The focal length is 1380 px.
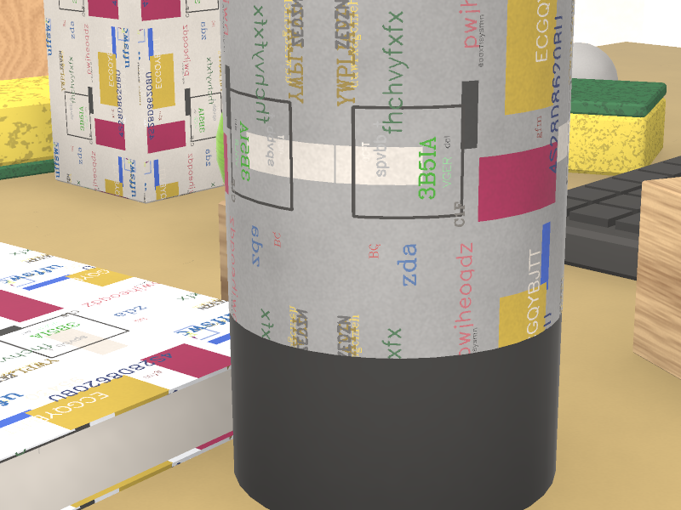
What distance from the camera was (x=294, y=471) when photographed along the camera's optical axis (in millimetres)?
294

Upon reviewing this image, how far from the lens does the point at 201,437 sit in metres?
0.33

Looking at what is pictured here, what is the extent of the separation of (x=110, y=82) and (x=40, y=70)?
0.45 m

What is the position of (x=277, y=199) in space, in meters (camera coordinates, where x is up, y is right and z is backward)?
(0.011, -0.013, -0.279)

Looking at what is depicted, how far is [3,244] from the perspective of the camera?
441 millimetres

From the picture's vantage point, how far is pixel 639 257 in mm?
387

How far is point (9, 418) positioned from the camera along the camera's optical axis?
11.94 inches

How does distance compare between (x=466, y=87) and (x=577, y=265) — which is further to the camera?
(x=577, y=265)

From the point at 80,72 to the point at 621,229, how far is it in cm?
24.5

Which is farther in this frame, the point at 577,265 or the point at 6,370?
the point at 577,265

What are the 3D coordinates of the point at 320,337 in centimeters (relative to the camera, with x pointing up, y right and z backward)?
(-1.7, -0.4, -28.2)

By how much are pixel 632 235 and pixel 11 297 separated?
20.8cm

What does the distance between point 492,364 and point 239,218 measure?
0.201ft

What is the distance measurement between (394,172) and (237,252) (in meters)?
0.05

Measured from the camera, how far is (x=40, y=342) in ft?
1.15

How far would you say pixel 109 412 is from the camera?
306 millimetres

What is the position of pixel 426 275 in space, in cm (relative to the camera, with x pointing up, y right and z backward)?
(-0.4, 1.7, -27.5)

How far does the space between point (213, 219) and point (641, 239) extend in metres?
0.21

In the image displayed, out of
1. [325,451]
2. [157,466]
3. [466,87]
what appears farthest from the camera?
[157,466]

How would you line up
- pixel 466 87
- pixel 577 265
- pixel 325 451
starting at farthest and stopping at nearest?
pixel 577 265 → pixel 325 451 → pixel 466 87

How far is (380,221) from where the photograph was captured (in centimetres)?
27.1

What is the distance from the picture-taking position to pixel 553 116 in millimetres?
283

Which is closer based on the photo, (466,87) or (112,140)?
(466,87)
